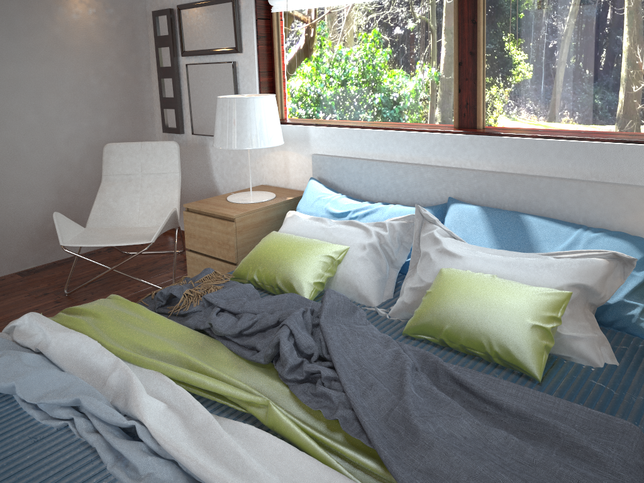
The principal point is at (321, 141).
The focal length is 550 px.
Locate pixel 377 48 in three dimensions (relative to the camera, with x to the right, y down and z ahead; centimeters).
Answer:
(31, -51, 301)

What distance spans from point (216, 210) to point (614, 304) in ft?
6.11

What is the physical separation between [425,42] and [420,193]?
30.4 inches

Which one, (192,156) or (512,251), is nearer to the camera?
(512,251)

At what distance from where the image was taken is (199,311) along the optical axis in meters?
2.00

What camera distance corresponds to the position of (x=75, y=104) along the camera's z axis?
12.4 feet

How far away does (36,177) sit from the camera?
11.9ft

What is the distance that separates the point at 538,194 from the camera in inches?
92.9

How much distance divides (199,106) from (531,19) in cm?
228

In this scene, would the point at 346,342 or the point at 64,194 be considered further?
the point at 64,194

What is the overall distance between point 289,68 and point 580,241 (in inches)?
78.6

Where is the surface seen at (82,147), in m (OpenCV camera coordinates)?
(-1.67, 0.04, 3.84)

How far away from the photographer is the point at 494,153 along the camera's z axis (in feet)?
8.23

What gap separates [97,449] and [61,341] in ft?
1.75

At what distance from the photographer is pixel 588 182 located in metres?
2.22

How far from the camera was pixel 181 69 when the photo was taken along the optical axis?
3960 mm

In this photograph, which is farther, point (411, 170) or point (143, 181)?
point (143, 181)

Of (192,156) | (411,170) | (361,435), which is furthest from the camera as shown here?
(192,156)

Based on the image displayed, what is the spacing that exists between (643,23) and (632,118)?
0.38 m

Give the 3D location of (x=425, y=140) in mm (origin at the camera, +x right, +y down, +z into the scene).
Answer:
(515, -7, 2731)

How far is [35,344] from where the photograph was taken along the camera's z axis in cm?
183

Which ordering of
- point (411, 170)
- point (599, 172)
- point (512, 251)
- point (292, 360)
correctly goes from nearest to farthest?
point (292, 360), point (512, 251), point (599, 172), point (411, 170)

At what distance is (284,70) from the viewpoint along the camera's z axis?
11.5ft
